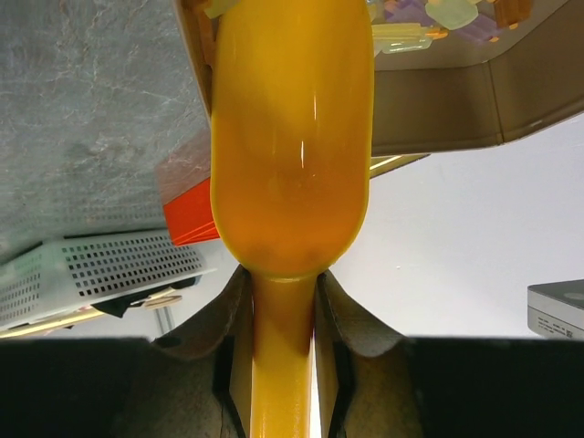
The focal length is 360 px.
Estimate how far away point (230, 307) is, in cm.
9.7
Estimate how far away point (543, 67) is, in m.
0.18
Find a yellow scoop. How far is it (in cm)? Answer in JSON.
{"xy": [293, 109], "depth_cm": 10.2}
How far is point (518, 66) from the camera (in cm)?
19.7
